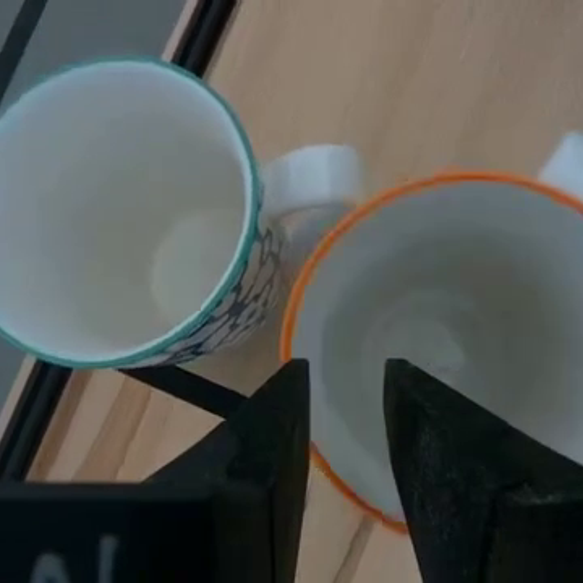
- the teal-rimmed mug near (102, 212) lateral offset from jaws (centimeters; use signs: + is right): -7
